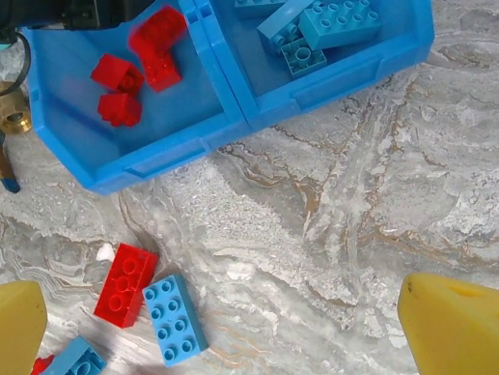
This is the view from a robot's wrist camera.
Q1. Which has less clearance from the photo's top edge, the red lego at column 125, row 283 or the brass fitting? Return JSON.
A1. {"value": "the brass fitting"}

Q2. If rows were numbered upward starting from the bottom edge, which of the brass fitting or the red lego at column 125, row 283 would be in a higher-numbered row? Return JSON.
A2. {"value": "the brass fitting"}

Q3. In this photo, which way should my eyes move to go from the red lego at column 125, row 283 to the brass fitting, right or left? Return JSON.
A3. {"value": "left"}

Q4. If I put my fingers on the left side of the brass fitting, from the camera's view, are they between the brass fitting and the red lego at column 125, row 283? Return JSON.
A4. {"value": "no"}

